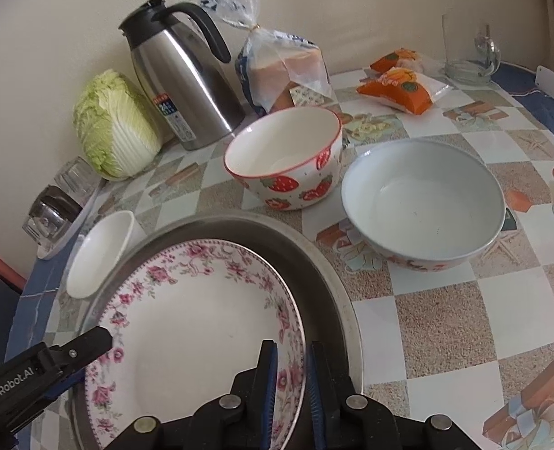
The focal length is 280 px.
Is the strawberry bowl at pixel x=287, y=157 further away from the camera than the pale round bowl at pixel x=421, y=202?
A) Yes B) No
A
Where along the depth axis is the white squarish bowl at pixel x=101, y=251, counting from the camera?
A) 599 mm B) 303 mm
B
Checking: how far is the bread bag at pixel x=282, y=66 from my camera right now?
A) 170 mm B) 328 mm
B
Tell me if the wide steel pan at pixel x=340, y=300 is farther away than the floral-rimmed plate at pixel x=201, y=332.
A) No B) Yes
A
